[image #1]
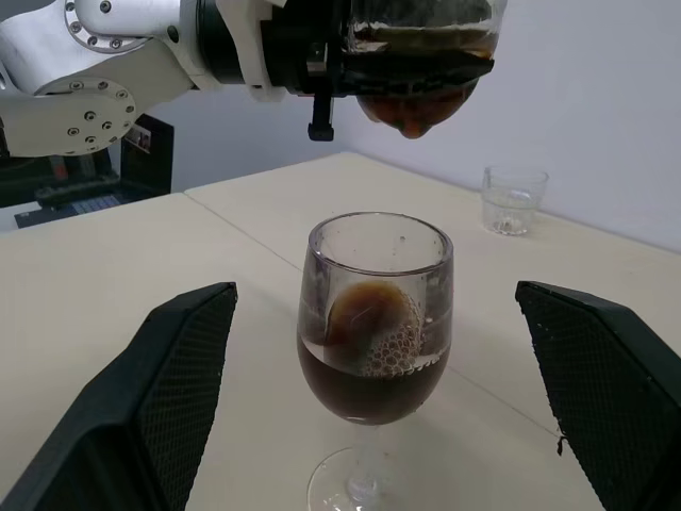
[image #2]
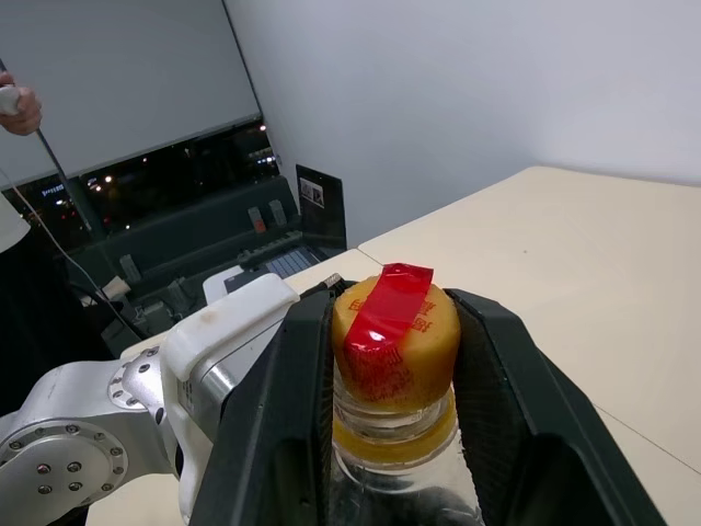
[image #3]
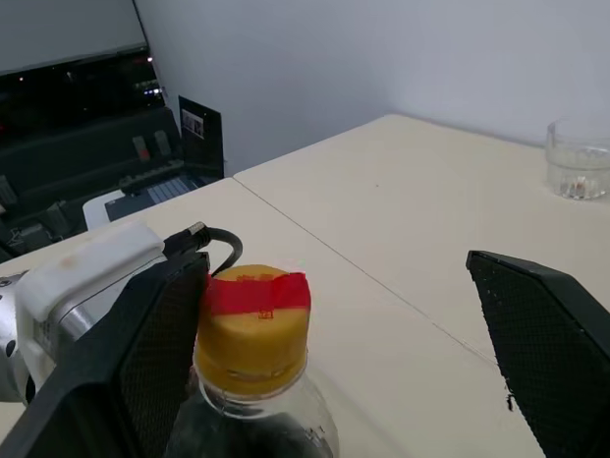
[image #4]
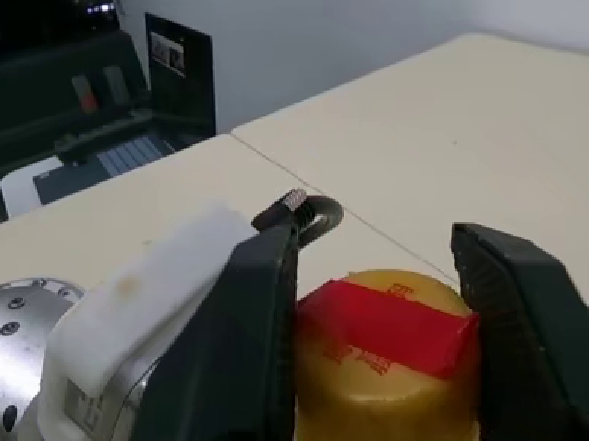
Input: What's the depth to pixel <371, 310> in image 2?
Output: 8 cm
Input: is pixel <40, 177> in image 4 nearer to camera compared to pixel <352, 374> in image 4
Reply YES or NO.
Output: NO
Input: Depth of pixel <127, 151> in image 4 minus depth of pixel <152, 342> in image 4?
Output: 91 cm
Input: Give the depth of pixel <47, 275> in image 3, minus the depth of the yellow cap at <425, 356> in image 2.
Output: 4 cm
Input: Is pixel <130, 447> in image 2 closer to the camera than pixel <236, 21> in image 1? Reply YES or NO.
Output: NO
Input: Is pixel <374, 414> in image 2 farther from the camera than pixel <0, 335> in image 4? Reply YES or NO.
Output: NO
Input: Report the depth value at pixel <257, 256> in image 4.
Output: 8 cm
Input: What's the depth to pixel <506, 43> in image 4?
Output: 77 cm
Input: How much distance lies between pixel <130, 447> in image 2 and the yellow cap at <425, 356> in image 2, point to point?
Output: 20 cm
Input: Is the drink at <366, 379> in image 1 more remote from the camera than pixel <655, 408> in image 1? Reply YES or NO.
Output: YES
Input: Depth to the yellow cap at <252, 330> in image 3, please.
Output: 9 cm
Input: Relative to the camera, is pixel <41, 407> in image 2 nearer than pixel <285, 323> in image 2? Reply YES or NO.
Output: NO
